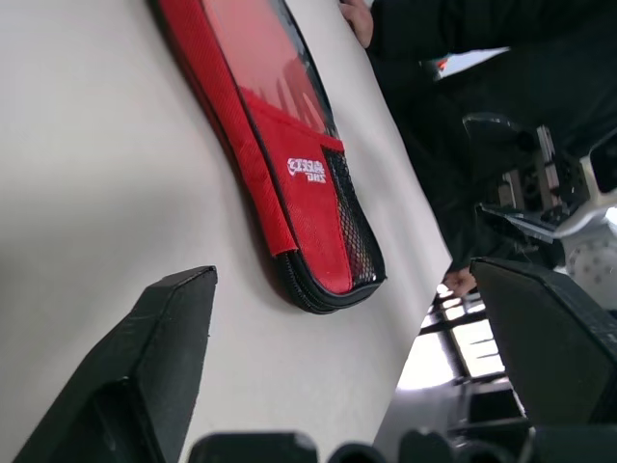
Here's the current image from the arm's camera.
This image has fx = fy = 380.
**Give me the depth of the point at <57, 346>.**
about 10.2 centimetres

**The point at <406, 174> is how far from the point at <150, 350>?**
about 63.6 centimetres

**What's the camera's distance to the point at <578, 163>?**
about 27.3 centimetres

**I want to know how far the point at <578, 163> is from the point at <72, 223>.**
about 32.0 centimetres

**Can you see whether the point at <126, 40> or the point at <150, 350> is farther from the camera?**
the point at <126, 40>

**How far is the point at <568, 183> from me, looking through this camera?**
about 27.4 centimetres

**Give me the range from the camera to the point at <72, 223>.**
about 11.5 centimetres

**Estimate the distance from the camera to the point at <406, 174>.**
about 65.2 centimetres

